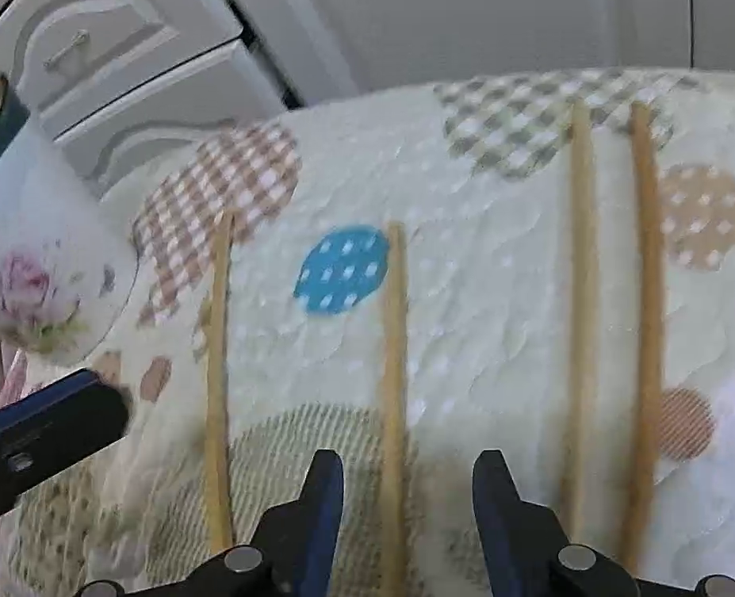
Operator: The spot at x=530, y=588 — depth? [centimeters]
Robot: The depth is 6.8cm.
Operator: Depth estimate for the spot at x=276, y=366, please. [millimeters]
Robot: Its depth is about 180mm.
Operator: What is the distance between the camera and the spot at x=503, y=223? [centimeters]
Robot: That's 17.3cm.
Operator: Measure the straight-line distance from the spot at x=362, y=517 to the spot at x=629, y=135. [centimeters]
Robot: I'd say 17.5cm.
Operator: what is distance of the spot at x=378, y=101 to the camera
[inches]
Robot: 9.8in or so.
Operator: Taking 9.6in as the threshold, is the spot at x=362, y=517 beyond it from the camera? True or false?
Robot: False
